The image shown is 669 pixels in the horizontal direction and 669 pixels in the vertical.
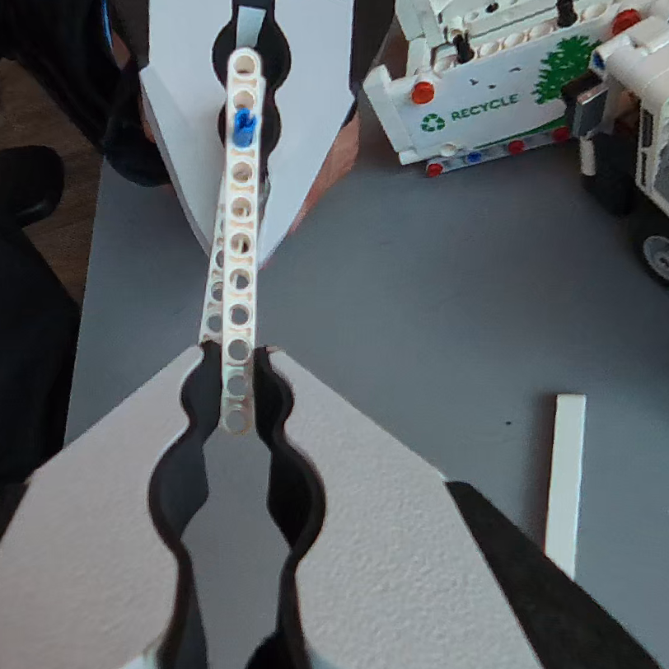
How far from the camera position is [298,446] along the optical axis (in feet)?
0.332

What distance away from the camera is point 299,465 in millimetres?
98

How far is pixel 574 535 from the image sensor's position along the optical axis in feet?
0.667

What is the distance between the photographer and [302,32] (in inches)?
8.36

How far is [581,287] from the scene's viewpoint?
10.01 inches

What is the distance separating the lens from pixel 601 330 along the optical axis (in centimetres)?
24.3

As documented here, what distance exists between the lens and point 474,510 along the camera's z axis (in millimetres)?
91

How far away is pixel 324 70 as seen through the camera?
208 mm
